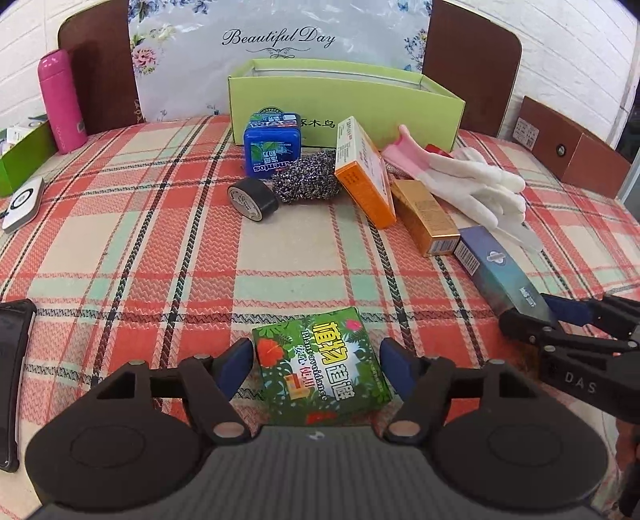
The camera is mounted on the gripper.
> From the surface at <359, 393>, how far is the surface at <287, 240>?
140 mm
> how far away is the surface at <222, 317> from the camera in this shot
183 mm
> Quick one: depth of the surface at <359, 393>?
131 mm
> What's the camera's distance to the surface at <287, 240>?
235 mm
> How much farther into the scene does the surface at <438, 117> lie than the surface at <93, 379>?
161 mm
